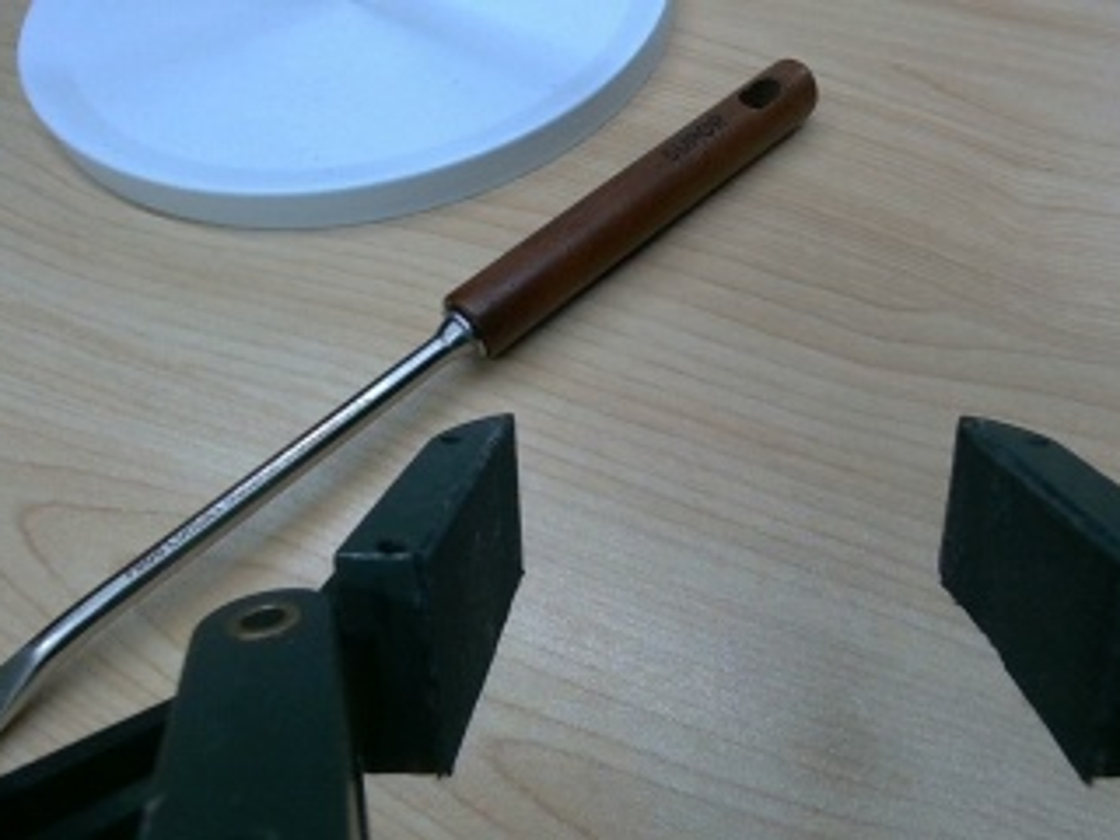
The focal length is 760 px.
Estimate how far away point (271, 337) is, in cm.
18.7
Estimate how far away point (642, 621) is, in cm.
14.9
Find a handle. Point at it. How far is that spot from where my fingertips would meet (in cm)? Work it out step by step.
Where the fingertips would meet: at (727, 464), depth ≈ 11.2 cm
Handle: at (547, 271), depth ≈ 17.8 cm
Ahead = object depth - fingertip depth = 17.8 - 11.2 = 6.6 cm
Right of the fingertips ≈ -3.7 cm
Down from the fingertips ≈ -4.1 cm
Total distance = sqrt(ahead^2 + right^2 + down^2) = sqrt(6.6^2 + (-3.7)^2 + (-4.1)^2) = 8.6 cm
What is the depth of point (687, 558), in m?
0.155
